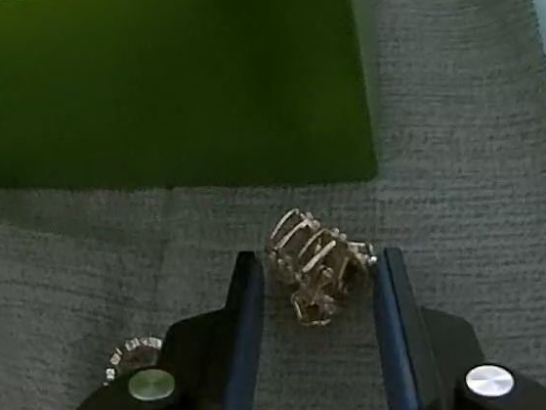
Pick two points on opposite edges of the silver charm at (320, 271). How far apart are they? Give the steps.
Actual span ~ 2.2 cm
Opposite edges: (271, 233), (348, 294)
Apparent span = sqrt((348 - 271)**2 + (294 - 233)**2) = 98 px
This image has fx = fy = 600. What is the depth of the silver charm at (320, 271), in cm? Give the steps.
Distance = focal length * actual span / apparent span = 600 * 2.2 / 98 = 13.5 cm
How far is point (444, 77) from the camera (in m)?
0.157
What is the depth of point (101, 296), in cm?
13.7
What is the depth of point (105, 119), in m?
0.121
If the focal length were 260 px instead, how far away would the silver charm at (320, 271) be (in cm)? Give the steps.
Distance = focal length * actual span / apparent span = 260 * 2.2 / 98 = 5.8 cm
